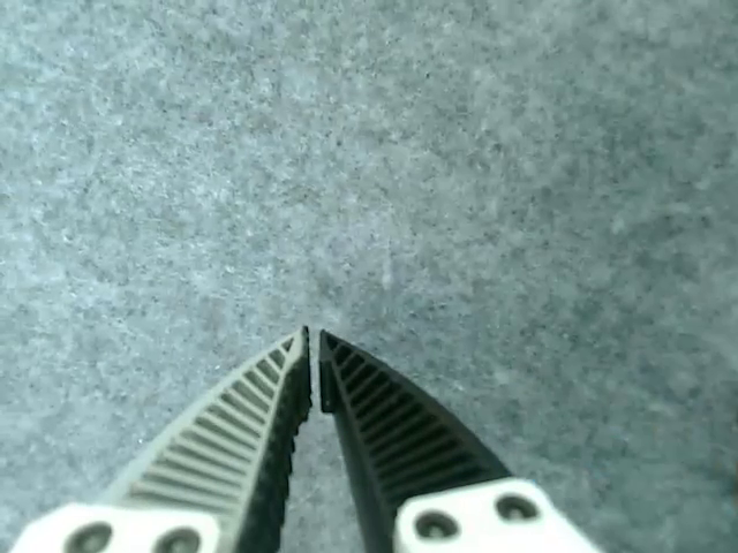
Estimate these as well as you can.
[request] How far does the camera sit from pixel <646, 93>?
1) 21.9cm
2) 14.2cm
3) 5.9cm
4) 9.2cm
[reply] 2
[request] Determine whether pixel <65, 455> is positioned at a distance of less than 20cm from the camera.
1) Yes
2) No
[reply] 1
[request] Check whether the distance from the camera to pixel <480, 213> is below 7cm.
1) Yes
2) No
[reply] 2
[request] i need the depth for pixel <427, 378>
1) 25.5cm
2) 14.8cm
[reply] 2
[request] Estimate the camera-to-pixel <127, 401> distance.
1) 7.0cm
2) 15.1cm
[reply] 2
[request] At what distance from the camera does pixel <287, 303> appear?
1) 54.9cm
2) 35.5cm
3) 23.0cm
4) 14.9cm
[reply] 4
